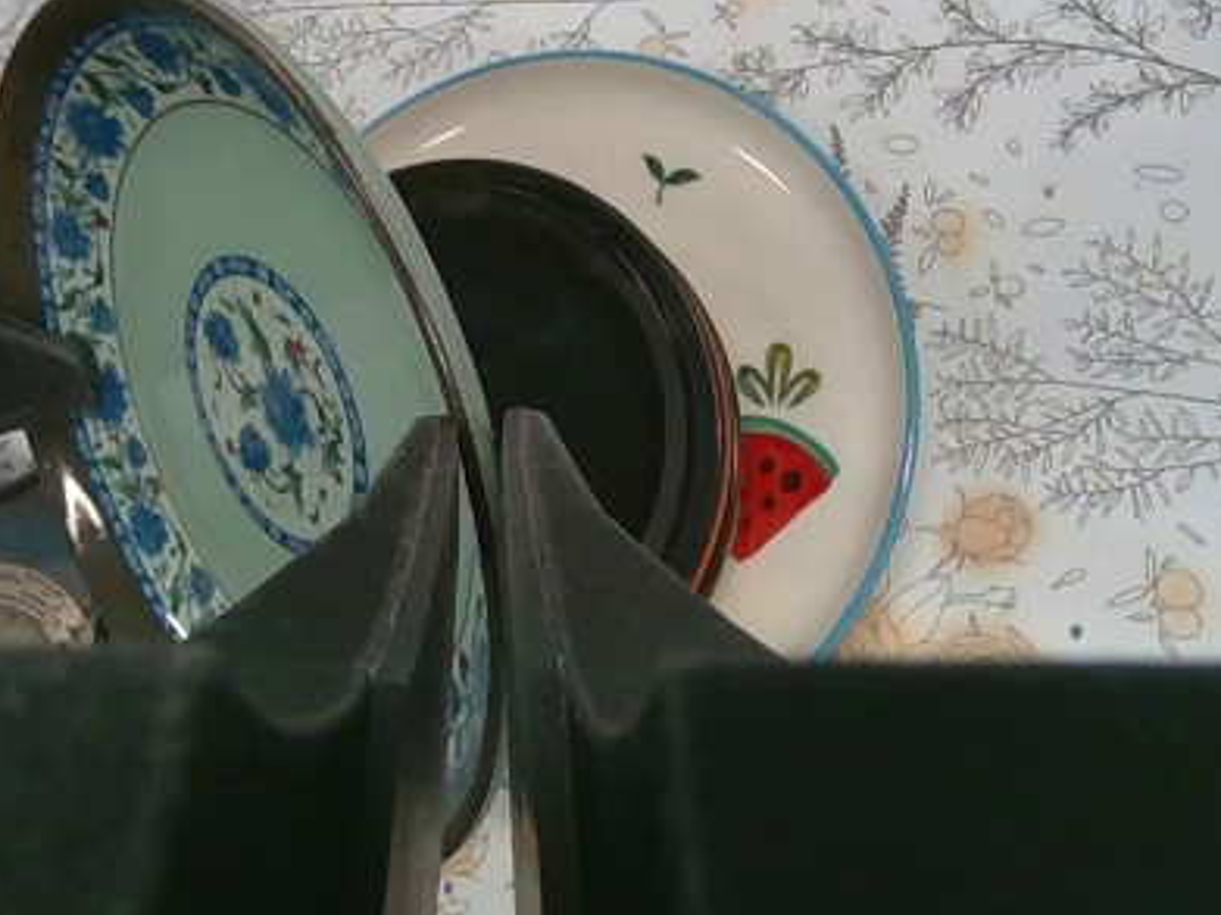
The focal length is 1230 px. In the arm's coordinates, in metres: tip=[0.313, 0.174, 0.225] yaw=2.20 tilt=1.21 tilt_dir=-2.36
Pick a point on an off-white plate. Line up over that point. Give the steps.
Off-white plate: at (772, 235)
Spot straight below the gripper: (784, 569)
Error right in the picture ≈ 0.007 m
Error up in the picture ≈ 0.088 m
Picture right, in the arm's axes = (cos(yaw), sin(yaw)) = (cos(2.20), sin(2.20)) = (-0.589, 0.808)
Picture up, in the arm's axes = (-sin(yaw), cos(yaw)) = (-0.808, -0.589)
Move = error right · picture right + error up · picture up = 0.007 · (-0.589, 0.808) + 0.088 · (-0.808, -0.589) = (-0.075, -0.046) m
Target = tip + move = (0.313, 0.174) + (-0.075, -0.046) = (0.238, 0.128) m
Length of the move = √((-0.075)² + (-0.046)²) = 0.088 m
Lined up to begin with (within 0.02 m)? 0.088 ≥ 0.02, so no
